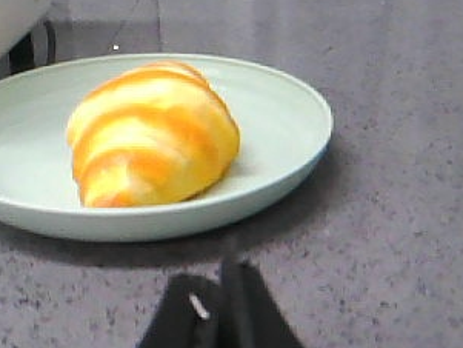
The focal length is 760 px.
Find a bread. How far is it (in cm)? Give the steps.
Location: (153, 136)
Opposite edges: (73, 162), (228, 111)
Span in the image = √((228 − 73)² + (162 − 111)²) = 163 px
Actual span ≈ 7.5 cm
Depth = focal length × actual span / span in the image = 760 × 7.5 / 163 = 35.0 cm
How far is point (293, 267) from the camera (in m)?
0.304
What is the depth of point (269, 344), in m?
0.089
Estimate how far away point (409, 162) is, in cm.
38.7
